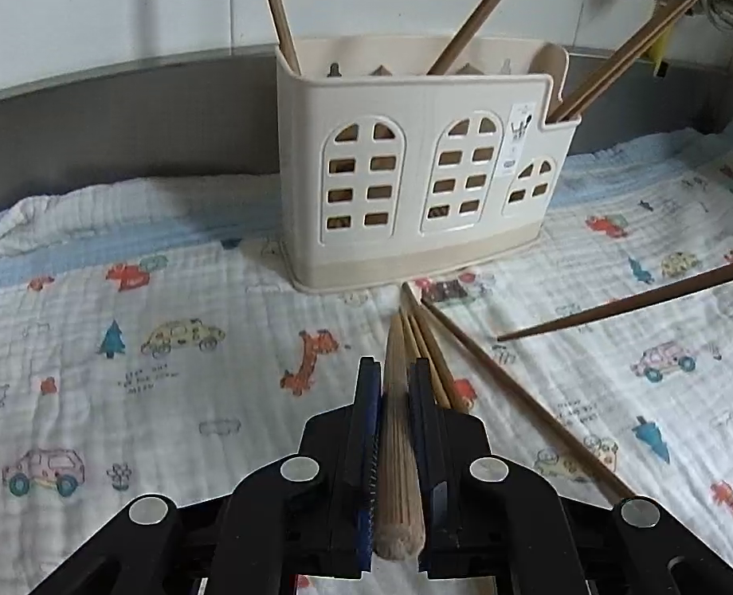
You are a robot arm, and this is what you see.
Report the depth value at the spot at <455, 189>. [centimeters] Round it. 28 cm
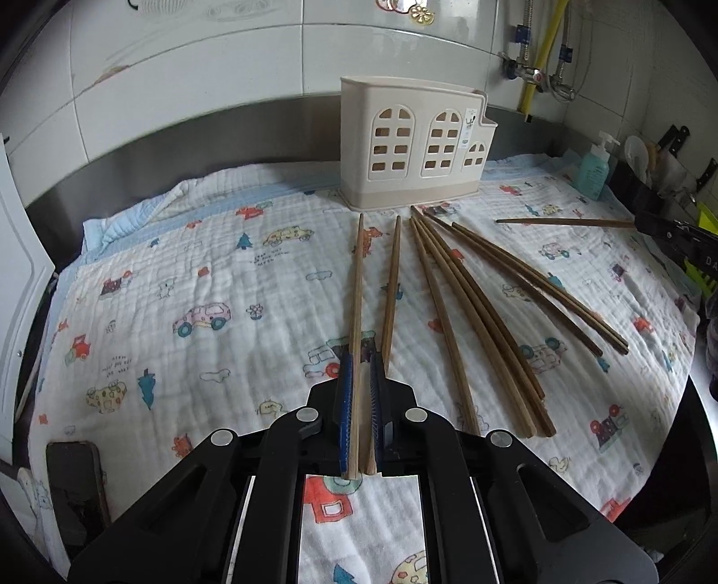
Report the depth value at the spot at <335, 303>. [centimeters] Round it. 21 cm
